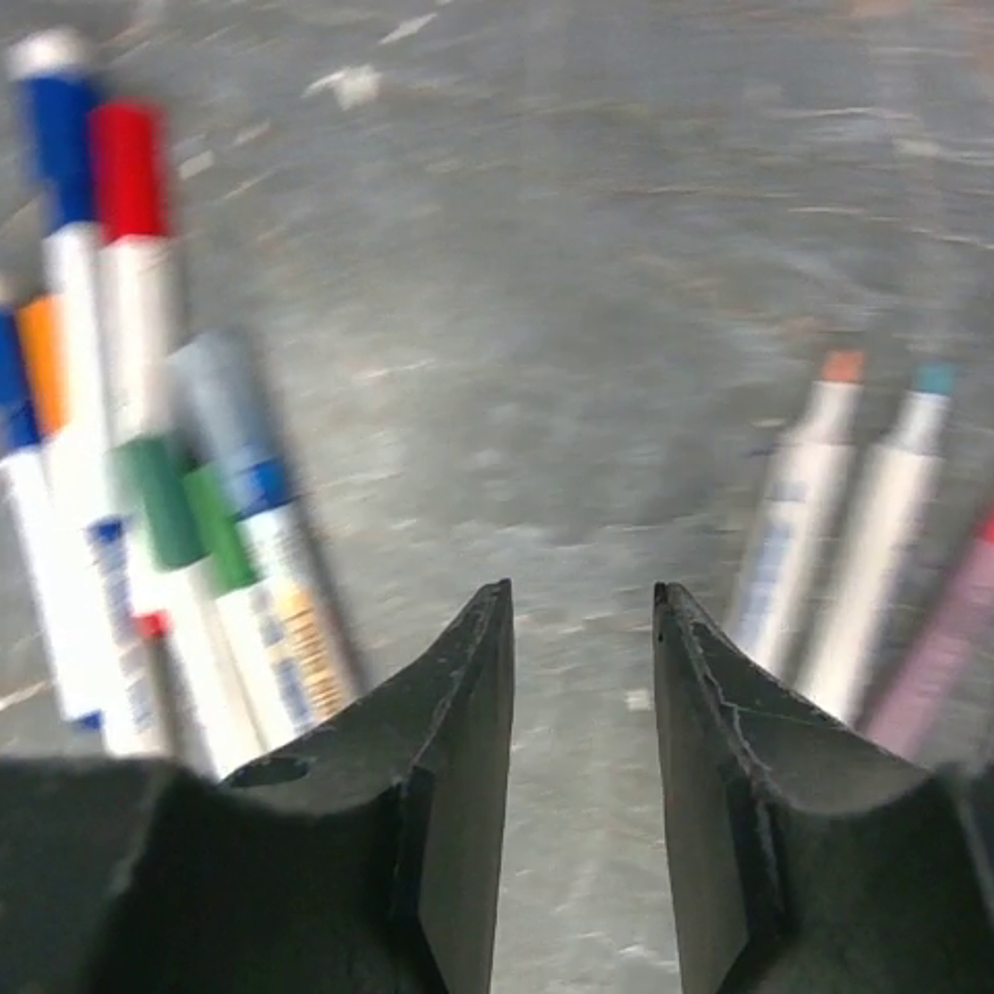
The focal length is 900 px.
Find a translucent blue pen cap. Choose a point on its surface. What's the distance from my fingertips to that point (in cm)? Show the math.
Where the fingertips would meet: pixel (584, 601), depth ≈ 15.0 cm
Translucent blue pen cap: pixel (212, 363), depth ≈ 20.6 cm
Ahead = object depth - fingertip depth = 20.6 - 15.0 = 5.6 cm
Right of the fingertips ≈ -8.7 cm
Down from the fingertips ≈ -4.8 cm
Distance = sqrt(ahead^2 + right^2 + down^2) = sqrt(5.6^2 + (-8.7)^2 + (-4.8)^2) = 11.4 cm
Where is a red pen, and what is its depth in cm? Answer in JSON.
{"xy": [899, 719], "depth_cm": 21.7}
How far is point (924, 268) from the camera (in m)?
0.202
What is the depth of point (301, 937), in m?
0.049
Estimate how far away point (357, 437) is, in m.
0.215
